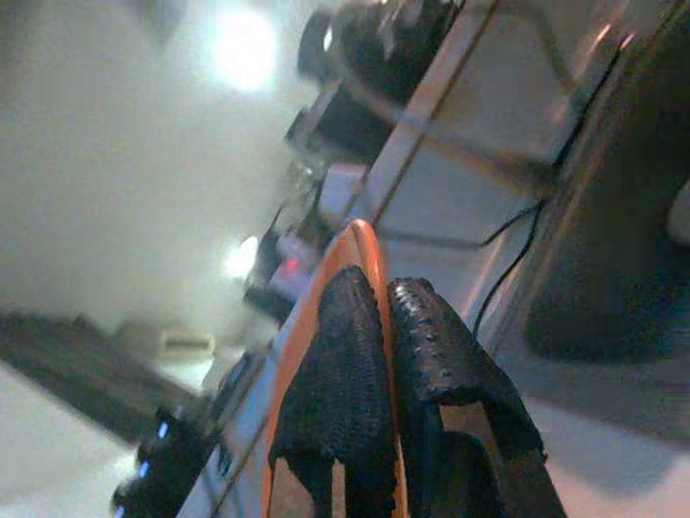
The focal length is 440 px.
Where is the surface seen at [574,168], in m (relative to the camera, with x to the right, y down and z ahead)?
(0.290, -0.120, 0.556)

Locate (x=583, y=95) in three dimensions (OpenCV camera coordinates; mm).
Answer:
(338, -239, 619)

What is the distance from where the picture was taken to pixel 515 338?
46.2cm

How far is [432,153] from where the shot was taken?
2.063ft

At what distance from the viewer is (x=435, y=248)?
608 millimetres

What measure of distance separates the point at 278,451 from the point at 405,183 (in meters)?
0.593

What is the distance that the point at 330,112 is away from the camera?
762 millimetres

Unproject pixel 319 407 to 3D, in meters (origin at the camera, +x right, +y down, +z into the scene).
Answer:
(-0.004, 0.021, 0.062)

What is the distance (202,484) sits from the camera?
1.865 ft

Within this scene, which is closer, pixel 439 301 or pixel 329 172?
pixel 439 301

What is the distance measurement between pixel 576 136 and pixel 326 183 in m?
0.354

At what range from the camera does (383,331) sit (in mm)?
83

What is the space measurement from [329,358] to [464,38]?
2.272 feet

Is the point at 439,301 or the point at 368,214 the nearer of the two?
the point at 439,301

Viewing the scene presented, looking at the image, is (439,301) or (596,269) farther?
(596,269)

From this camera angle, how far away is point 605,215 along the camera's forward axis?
1.648ft

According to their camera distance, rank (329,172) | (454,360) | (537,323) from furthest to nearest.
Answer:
(329,172) > (537,323) > (454,360)

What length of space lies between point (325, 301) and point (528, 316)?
0.442m

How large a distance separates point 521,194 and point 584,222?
11.4 cm

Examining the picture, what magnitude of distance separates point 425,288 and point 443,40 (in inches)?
26.88

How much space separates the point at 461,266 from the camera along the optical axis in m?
0.601

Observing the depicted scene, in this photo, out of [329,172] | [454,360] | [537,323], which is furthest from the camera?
[329,172]

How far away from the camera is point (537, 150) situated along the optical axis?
0.624 m
